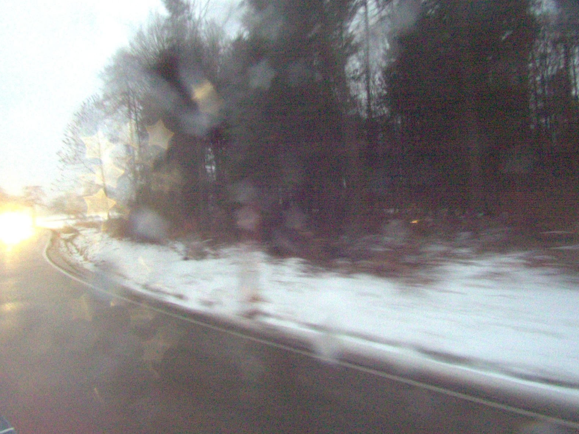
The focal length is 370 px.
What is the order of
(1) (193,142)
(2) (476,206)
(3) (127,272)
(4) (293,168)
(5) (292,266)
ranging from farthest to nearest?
1. (1) (193,142)
2. (2) (476,206)
3. (4) (293,168)
4. (3) (127,272)
5. (5) (292,266)

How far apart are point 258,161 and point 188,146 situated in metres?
11.8

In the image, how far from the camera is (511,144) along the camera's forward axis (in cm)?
2135

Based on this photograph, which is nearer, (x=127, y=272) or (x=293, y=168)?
(x=127, y=272)

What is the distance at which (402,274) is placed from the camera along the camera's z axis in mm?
7588

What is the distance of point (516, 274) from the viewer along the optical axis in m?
9.00

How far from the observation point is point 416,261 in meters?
8.76

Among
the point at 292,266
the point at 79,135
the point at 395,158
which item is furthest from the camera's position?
the point at 79,135

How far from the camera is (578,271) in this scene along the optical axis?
7347mm

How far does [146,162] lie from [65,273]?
2104cm

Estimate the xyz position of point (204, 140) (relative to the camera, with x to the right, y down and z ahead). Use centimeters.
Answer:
(-530, -460, 2259)

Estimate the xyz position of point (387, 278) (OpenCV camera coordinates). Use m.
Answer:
(2.19, 1.35, 8.49)

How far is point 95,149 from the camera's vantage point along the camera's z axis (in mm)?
33396

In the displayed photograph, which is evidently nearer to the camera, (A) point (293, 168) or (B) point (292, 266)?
(B) point (292, 266)

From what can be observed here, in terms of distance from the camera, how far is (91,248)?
1833 cm

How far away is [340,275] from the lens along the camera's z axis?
10.0 meters

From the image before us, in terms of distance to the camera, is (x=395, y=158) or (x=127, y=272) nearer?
(x=127, y=272)

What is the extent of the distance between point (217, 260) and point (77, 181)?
2599 cm

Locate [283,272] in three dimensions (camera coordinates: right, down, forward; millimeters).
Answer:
(-172, 1505, 10280)

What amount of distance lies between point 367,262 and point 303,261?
216 cm

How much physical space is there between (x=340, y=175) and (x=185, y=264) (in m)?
6.29

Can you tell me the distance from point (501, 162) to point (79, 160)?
1268 inches

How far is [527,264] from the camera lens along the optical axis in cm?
979
